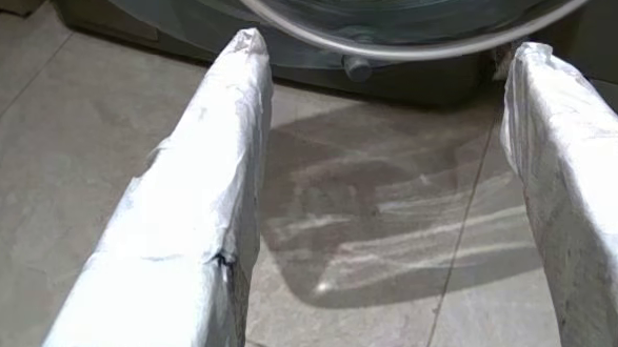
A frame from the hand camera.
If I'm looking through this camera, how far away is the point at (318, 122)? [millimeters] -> It's about 999 mm away.
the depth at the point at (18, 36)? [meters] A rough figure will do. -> The camera is 1.13 m from the point at (18, 36).
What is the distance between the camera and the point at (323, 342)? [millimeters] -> It's roughly 819 mm from the lens.
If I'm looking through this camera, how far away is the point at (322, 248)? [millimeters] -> Its depth is about 885 mm.
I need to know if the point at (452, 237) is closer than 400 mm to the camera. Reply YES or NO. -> NO
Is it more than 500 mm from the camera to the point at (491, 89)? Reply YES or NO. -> YES
